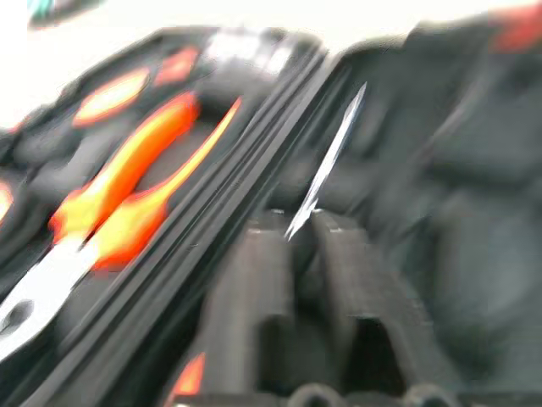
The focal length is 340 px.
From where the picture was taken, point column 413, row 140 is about 0.135 metres away.
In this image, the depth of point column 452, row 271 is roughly 0.100 metres.
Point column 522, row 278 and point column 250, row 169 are 0.093 metres apart.
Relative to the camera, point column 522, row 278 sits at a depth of 0.098 metres.
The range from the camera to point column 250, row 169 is 0.123 metres.
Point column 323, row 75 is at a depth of 0.160 metres.
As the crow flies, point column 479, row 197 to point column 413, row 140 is 0.034 metres.
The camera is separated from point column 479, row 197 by 0.116 metres.
